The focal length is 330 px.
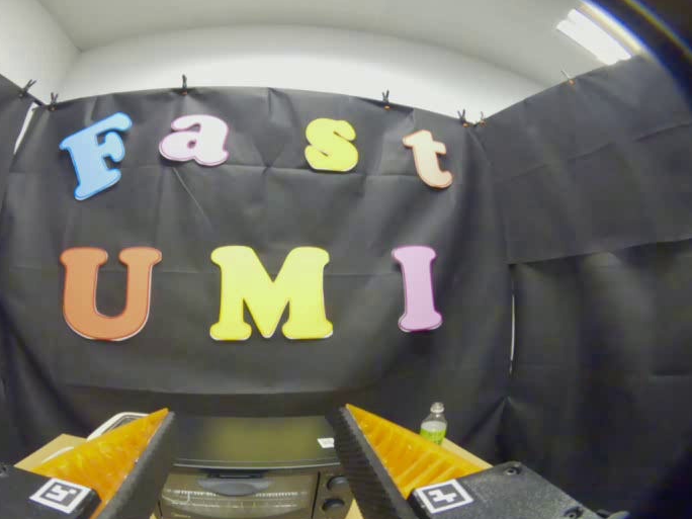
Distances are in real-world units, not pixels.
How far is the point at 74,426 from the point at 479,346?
1367 millimetres

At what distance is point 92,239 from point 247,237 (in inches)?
19.78

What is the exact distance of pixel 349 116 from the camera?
1.292 m

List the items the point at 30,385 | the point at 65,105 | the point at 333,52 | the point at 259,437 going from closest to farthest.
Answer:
1. the point at 259,437
2. the point at 30,385
3. the point at 65,105
4. the point at 333,52

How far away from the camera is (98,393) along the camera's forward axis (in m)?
0.659

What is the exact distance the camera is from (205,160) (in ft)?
3.354

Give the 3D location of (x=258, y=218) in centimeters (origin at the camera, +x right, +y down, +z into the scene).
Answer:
(-26.9, -15.3, 101.3)

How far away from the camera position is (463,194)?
1268 mm

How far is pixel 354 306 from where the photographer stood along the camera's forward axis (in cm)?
98.0

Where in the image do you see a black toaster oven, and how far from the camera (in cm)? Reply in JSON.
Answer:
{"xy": [252, 484], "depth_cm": 35.5}

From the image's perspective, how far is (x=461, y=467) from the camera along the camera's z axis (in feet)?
0.281

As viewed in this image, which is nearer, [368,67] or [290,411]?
[290,411]

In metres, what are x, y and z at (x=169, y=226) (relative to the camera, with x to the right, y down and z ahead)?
(-0.530, -0.130, 0.910)

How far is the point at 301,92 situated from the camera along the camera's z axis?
49.43 inches

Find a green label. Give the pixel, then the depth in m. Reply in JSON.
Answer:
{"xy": [434, 423], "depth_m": 0.621}

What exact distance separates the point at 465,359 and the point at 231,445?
0.856m

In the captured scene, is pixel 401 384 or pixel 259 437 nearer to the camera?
pixel 259 437

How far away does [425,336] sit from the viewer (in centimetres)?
101.4

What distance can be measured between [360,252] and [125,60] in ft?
5.216
